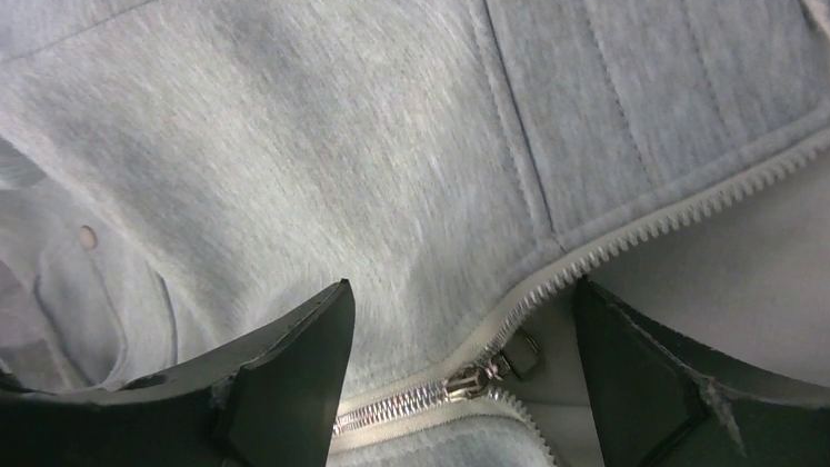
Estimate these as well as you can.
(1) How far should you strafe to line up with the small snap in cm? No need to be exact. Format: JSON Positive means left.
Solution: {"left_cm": 25}
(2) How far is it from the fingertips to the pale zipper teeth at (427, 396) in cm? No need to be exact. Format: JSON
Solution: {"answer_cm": 4}
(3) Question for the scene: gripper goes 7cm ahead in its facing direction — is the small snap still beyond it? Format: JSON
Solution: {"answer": true}
